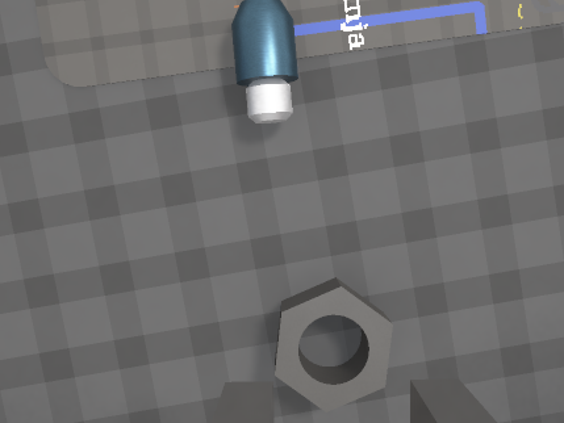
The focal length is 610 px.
Question: I want to know how far the spot at pixel (360, 125) is from the camera. Roughly is fine.
Answer: 226 mm, roughly.

Question: In this picture, how far from the camera is the spot at pixel (99, 20)? Roughly is fine.
Answer: 223 mm.

Question: How far back from the lens is the nut at (347, 373)? Roughly is fine.
Answer: That's 217 mm.

Question: What is the distance between the camera and the plug at (264, 57)? Roughly is fine.
Answer: The depth is 202 mm.

Question: Compute the norm of the vector from the plug at (264, 57) to the nut at (347, 373). Roughly is fine.
Answer: It's about 114 mm.

Question: I'm wondering how far the spot at pixel (516, 238) is from the spot at pixel (100, 359). Roughly is fine.
Answer: 162 mm

